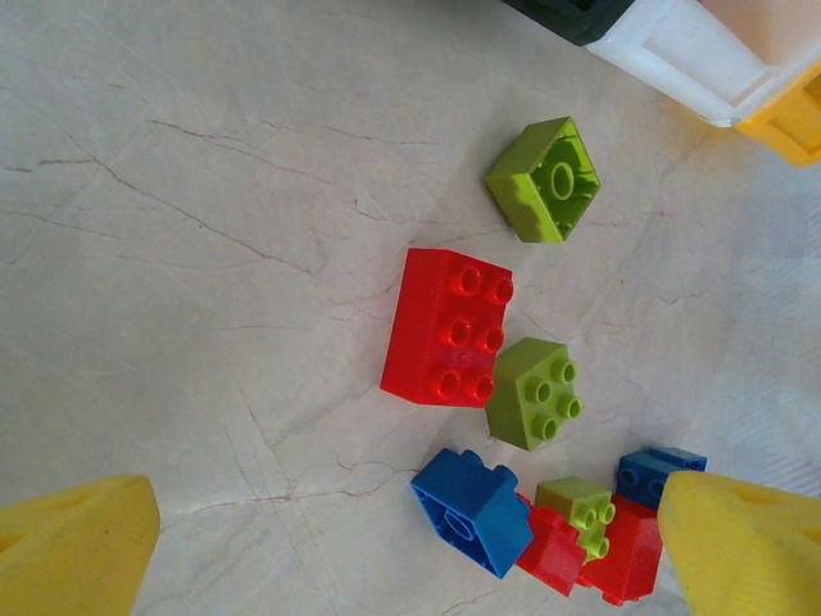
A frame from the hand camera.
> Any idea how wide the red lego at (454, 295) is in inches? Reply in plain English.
1.4 inches, roughly.
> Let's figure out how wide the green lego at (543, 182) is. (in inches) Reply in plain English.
I'd put it at 1.5 inches.
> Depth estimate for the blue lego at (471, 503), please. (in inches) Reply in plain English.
Roughly 6.4 inches from the viewpoint.
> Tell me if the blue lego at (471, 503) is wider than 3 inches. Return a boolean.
false
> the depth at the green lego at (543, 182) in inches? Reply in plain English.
6.9 inches from the camera.
